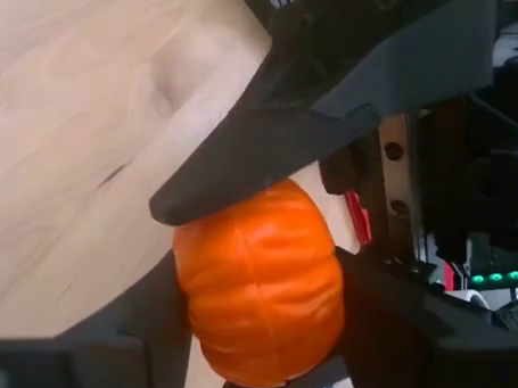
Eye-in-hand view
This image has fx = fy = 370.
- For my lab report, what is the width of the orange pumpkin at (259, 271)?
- 3.6 cm.
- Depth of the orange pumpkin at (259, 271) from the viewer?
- 7.8 cm.
